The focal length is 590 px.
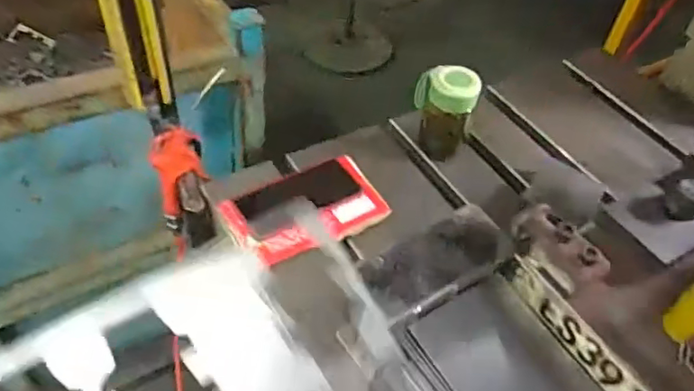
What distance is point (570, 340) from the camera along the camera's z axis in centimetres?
56.8

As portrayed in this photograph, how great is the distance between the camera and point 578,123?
1.039m

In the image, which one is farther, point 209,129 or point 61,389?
point 209,129

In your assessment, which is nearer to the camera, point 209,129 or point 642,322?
point 642,322

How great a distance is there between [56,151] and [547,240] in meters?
0.825

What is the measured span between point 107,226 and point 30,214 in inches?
5.27

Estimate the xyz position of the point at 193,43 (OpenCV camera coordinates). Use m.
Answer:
(-0.303, -0.300, 1.158)

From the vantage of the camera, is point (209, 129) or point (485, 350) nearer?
point (485, 350)

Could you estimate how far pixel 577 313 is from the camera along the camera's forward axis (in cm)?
55.8

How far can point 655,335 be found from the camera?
543 millimetres

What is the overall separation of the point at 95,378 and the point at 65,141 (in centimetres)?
74.8

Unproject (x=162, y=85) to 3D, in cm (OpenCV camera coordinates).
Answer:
(-22.5, -13.5, 71.5)

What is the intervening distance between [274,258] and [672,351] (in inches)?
16.89

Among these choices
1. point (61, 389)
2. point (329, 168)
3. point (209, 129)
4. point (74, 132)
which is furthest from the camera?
point (209, 129)

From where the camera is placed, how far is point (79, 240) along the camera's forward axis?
43.75 inches

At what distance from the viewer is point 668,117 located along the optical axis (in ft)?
3.477

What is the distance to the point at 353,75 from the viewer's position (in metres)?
2.598

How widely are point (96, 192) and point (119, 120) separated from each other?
15.1 cm

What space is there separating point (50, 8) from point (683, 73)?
1.729 m

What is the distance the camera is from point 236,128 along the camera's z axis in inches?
44.26

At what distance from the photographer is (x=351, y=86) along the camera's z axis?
8.077 feet

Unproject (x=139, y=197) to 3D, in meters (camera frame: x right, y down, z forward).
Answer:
(-0.397, 0.004, 1.120)

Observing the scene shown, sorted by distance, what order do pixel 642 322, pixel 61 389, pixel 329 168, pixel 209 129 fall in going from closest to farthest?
1. pixel 61 389
2. pixel 642 322
3. pixel 329 168
4. pixel 209 129
